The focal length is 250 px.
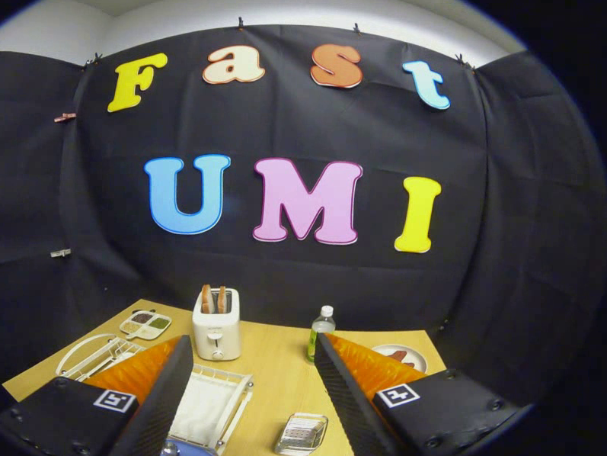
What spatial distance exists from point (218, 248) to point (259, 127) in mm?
478

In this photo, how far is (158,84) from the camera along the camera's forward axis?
0.669 metres

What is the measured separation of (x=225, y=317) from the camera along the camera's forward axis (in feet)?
1.777

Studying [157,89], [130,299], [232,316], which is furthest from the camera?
[130,299]

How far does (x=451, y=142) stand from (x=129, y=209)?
48.81 inches

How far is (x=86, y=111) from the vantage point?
658 millimetres

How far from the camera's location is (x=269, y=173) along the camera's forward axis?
0.763 metres

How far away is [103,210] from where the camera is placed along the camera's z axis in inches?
29.66

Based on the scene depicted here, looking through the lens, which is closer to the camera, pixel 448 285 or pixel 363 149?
pixel 363 149

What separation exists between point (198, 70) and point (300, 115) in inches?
16.92

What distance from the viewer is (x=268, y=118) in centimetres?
72.8

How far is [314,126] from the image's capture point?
29.13 inches

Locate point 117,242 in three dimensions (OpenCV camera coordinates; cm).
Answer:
(-72.2, 5.7, 78.2)

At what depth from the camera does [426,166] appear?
77.9cm

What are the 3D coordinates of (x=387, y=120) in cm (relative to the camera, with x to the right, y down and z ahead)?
(30.1, -41.5, 74.5)

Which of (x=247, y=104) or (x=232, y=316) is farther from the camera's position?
(x=247, y=104)

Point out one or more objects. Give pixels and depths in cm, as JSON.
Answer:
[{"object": "white liner", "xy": [218, 405], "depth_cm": 37.5}]

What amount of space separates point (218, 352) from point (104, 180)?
2.745 feet
